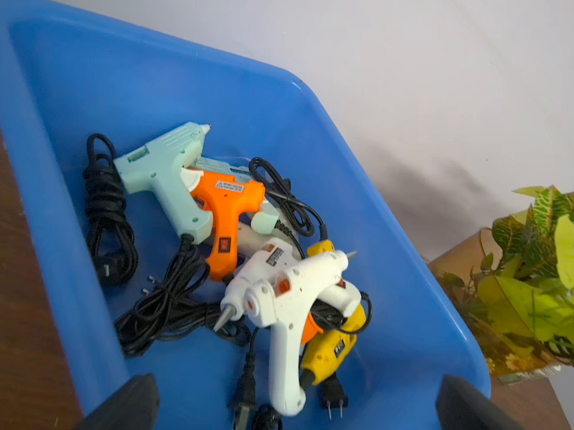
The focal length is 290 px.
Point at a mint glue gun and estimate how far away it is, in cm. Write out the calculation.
Pixel: (152, 167)
Edge pixels: (157, 137), (208, 237)
Size in pixels = √((208 - 157)² + (237 - 137)²) = 112 px
True size ≈ 11.1 cm
Distance from the camera = focal length × true size / size in pixels = 290 × 11.1 / 112 = 28.7 cm
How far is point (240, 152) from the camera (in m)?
0.409
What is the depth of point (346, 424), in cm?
29.3
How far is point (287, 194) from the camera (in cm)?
34.8
